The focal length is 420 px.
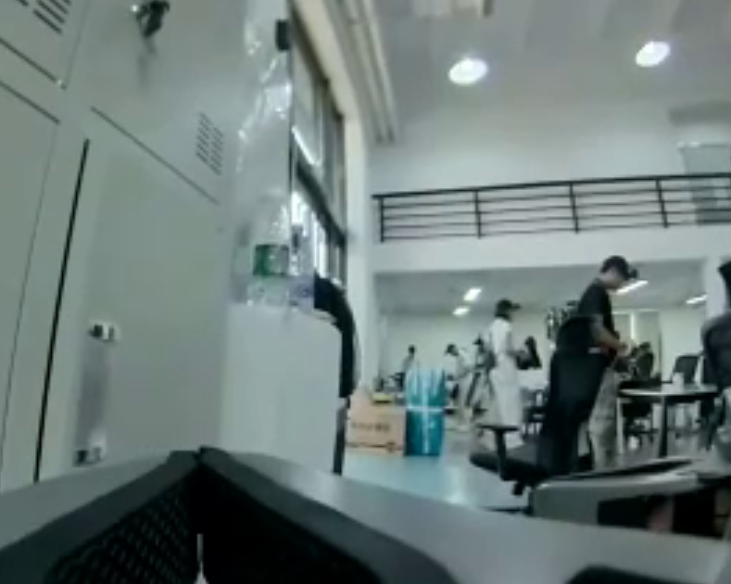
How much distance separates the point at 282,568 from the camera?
3.11 inches

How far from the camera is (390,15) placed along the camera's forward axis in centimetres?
464.3

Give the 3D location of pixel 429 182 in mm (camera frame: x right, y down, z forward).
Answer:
(990, -1596, 6468)

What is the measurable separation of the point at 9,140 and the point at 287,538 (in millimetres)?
275

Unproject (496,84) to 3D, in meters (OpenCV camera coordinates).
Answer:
(2.084, -2.932, 6.157)

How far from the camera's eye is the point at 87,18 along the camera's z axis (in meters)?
0.25

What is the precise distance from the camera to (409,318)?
602.4 centimetres

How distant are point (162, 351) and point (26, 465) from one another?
0.18 metres

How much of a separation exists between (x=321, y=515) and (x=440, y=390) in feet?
15.11

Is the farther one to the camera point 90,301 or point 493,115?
point 493,115

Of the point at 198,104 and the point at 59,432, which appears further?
the point at 198,104

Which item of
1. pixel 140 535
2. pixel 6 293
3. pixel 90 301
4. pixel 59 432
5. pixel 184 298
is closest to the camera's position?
pixel 140 535

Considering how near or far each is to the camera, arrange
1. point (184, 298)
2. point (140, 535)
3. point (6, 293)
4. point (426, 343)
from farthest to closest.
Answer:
point (426, 343)
point (184, 298)
point (6, 293)
point (140, 535)

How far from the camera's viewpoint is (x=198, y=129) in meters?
0.45

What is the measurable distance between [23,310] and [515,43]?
624.9 centimetres

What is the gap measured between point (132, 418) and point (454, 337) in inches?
222.99

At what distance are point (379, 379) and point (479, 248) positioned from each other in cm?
234.8

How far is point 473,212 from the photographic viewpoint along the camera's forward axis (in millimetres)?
6452

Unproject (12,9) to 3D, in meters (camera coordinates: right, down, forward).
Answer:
(-0.220, -0.197, 0.175)

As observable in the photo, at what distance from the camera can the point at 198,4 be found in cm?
44.6

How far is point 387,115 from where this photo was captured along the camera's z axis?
6.27 metres

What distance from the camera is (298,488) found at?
92 mm
